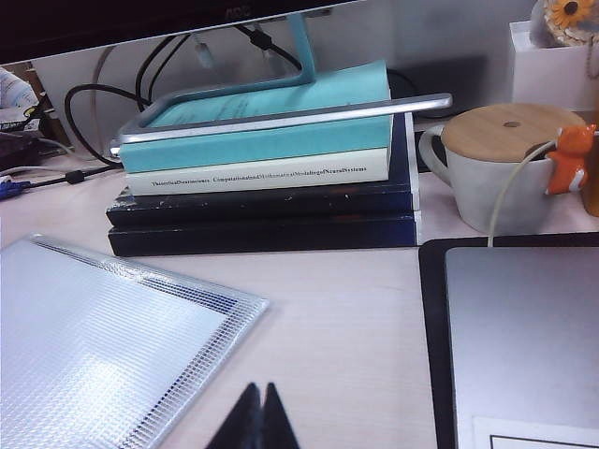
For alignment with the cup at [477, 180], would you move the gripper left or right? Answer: Right for the cup at [477, 180].
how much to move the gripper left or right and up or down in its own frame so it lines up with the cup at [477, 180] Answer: Go 139 millimetres to the right and 64 millimetres down.
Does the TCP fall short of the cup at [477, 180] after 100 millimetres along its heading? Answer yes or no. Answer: yes
